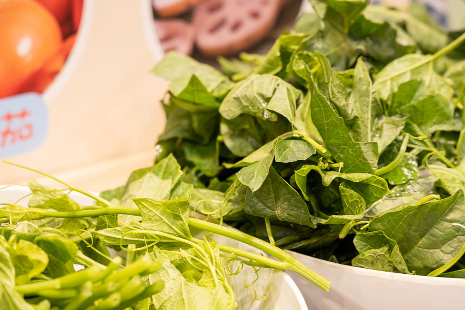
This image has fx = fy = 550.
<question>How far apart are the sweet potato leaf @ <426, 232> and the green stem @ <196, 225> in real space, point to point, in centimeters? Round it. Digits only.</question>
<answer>16</answer>
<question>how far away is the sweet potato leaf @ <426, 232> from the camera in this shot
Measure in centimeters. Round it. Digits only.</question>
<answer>39</answer>
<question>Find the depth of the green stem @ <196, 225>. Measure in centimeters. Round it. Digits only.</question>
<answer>39</answer>
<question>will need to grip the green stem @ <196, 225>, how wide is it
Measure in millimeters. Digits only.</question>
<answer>6</answer>
